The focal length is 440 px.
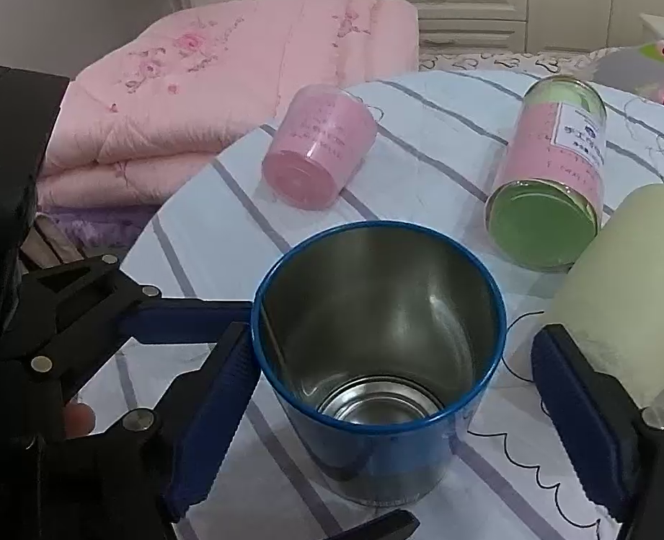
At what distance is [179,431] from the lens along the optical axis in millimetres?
79

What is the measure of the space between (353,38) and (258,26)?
28.4cm

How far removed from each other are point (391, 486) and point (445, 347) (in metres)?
0.05

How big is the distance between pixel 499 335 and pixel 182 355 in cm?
18.7

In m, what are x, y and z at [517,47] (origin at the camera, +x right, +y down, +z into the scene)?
(0.803, -0.977, 1.666)

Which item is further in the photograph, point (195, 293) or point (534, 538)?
point (195, 293)

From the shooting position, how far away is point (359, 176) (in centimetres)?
32.2

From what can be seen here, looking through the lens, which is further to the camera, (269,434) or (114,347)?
(269,434)

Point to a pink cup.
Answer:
(319, 148)

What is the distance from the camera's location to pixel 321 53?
93.7cm

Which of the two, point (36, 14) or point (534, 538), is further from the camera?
point (36, 14)

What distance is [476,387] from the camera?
0.10 meters

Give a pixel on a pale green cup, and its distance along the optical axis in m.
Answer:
(647, 292), 0.145 m

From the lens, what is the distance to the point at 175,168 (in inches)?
33.29

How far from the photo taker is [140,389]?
0.23 meters

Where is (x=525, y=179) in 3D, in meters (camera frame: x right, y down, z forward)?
(0.097, -0.045, 0.206)

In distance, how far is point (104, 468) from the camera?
2.77 inches

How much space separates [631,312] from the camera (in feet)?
0.47

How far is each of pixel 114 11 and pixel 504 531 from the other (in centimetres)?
335.3
